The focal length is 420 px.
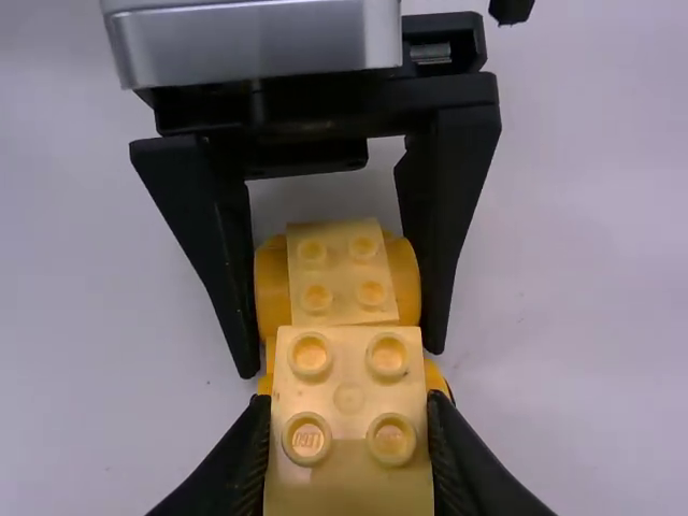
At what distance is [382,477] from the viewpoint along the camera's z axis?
0.079m

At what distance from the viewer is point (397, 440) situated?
0.267 ft

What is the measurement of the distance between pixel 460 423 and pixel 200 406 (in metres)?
0.101

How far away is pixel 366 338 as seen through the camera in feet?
0.300

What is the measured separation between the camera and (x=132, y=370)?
15.1 cm

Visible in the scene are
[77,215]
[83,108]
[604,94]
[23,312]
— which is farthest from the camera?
[604,94]

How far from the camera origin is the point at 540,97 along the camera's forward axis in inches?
9.78

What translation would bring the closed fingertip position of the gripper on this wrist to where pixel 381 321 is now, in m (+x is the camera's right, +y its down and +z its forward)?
(0.009, -0.019, 0.016)

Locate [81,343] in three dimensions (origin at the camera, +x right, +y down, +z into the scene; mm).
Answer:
(-98, 30, 155)

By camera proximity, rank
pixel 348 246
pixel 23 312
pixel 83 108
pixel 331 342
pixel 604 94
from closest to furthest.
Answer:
pixel 331 342
pixel 348 246
pixel 23 312
pixel 83 108
pixel 604 94

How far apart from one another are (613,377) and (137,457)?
0.563 feet

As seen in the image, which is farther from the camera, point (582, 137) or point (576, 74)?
point (576, 74)

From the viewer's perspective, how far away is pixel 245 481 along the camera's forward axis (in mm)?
64

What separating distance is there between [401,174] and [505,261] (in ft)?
0.221

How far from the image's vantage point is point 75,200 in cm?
19.0

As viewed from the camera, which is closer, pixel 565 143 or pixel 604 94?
pixel 565 143

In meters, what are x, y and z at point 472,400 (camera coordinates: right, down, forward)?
(0.046, 0.049, 0.151)

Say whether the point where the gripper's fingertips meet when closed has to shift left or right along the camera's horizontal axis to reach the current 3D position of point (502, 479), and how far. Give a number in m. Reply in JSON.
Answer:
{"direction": "right", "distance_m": 0.021}

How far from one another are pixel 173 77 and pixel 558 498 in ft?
0.526

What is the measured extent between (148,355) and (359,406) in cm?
10.2

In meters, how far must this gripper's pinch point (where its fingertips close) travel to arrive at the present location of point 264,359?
0.062

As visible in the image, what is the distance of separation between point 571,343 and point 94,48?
30.3 centimetres

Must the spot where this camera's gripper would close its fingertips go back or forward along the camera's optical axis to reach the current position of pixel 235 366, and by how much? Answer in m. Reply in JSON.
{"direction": "forward", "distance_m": 0.045}

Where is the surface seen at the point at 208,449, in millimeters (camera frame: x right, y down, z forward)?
(-45, 62, 138)

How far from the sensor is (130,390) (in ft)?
0.481

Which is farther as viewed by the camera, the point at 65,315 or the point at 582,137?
the point at 582,137

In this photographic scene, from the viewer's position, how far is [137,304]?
0.164 metres
